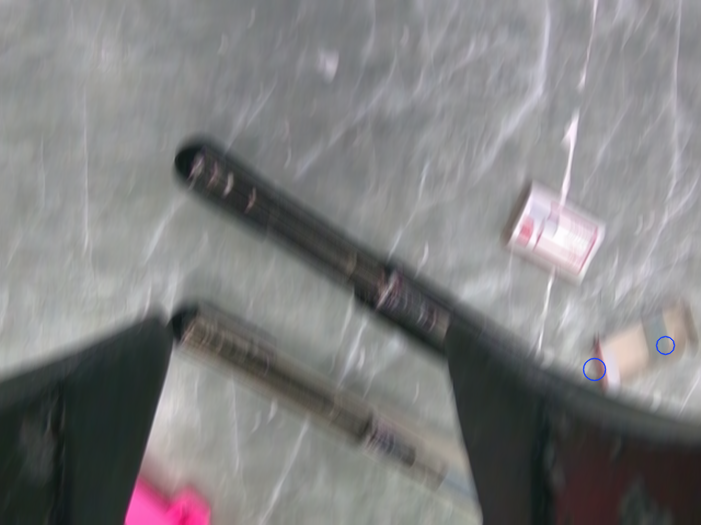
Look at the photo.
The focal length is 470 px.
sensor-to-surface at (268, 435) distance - 31.0 cm
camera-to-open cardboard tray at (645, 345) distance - 36.7 cm
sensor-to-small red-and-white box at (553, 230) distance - 33.3 cm
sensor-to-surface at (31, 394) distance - 7.9 cm
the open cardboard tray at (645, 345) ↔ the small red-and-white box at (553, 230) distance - 12.4 cm
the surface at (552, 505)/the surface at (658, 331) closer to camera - The surface at (552, 505)
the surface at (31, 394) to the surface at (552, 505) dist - 9.2 cm
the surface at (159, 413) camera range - 29.0 cm
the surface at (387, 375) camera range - 32.7 cm
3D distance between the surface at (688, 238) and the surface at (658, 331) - 7.7 cm
